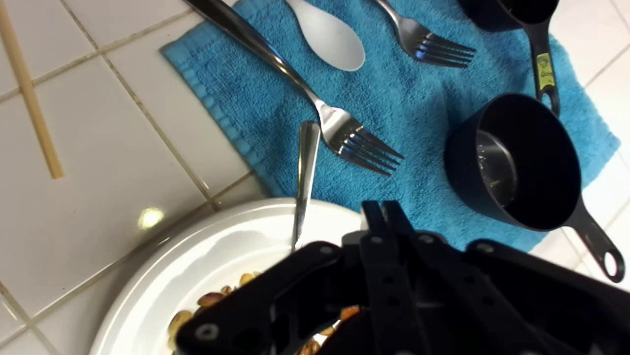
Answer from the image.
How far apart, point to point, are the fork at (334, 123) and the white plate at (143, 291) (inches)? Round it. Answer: 6 in
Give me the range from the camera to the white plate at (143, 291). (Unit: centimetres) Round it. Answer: 19 cm
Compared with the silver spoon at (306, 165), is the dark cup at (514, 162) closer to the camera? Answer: no
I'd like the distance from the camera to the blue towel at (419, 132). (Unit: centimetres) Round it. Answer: 28 cm
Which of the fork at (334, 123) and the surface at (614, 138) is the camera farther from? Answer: the surface at (614, 138)
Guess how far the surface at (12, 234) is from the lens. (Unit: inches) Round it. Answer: 8 in
